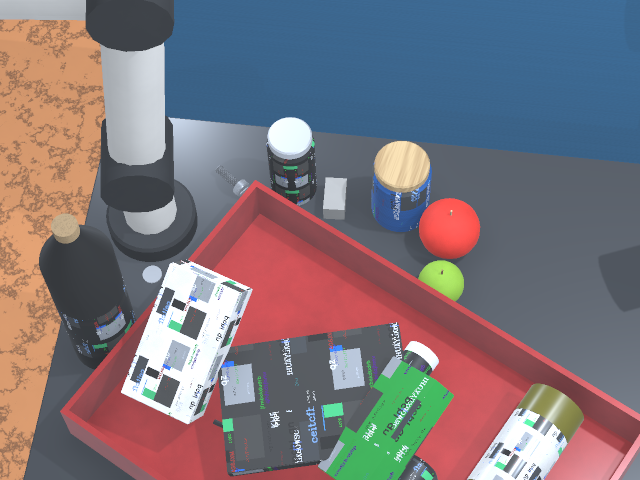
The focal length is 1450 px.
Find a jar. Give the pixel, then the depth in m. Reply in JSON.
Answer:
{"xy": [292, 160], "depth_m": 1.888}

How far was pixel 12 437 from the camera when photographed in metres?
2.795

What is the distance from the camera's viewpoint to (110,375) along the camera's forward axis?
6.018 feet

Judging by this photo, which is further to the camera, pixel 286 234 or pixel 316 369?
pixel 286 234

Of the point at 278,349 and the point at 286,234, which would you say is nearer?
the point at 278,349

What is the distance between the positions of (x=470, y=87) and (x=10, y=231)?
1.211 m

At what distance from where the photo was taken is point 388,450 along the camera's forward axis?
1701mm

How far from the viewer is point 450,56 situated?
213.1cm

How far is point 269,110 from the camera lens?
232.3 centimetres

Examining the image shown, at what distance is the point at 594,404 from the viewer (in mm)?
1795

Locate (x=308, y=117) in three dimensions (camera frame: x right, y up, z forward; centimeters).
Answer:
(-1.8, 19.6, 232.6)

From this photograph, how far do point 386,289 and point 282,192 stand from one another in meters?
0.194

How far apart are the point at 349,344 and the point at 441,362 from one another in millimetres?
146

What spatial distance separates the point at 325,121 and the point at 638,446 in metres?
0.825

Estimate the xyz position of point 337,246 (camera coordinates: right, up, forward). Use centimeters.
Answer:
(2.3, -0.9, 190.9)

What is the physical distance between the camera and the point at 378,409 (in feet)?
5.722

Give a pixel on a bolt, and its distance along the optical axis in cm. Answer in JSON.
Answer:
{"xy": [233, 181], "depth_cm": 199.5}

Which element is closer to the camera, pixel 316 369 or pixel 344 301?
pixel 316 369

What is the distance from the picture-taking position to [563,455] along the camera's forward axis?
1.810 m
